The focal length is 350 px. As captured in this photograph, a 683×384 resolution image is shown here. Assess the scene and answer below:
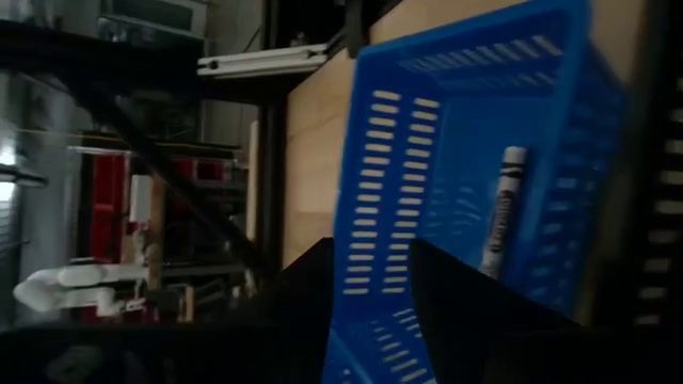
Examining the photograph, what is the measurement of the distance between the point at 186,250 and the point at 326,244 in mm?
2695

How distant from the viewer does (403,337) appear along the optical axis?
0.180 metres

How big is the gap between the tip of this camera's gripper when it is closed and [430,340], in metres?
0.031

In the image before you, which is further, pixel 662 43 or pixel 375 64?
pixel 375 64

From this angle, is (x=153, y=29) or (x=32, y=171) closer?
(x=32, y=171)

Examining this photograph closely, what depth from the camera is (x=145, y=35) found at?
3635 mm

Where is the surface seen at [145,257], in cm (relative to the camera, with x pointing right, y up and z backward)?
(-116.3, -36.7, -201.7)

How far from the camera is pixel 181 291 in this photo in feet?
7.434

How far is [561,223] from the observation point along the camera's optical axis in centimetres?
9.4

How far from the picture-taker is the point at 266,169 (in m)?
0.442

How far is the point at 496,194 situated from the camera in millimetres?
158

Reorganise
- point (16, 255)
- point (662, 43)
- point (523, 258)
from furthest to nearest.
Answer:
1. point (16, 255)
2. point (523, 258)
3. point (662, 43)

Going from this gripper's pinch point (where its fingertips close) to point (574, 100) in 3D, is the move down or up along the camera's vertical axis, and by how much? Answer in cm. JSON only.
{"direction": "up", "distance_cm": 4.2}

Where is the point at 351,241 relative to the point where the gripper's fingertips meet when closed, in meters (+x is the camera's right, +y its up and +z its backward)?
(-0.006, -0.007, -0.084)

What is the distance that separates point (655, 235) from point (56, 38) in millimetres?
460

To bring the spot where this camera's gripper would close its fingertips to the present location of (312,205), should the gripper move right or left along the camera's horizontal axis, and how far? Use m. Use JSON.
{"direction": "left", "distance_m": 0.043}

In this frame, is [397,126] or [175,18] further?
[175,18]

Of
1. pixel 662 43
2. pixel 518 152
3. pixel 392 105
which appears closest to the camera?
pixel 662 43

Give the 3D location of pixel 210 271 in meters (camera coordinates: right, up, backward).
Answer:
(-0.929, -0.533, -2.409)

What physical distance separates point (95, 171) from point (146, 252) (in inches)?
69.31

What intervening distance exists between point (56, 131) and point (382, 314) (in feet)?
14.877

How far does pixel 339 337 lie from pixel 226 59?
326 mm

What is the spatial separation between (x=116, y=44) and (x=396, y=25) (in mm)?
300

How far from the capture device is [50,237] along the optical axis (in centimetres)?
330.3

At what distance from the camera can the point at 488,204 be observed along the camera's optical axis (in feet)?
0.546

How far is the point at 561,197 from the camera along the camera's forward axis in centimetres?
9.0

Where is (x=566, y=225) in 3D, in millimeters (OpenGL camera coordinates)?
(62, -8, -95)
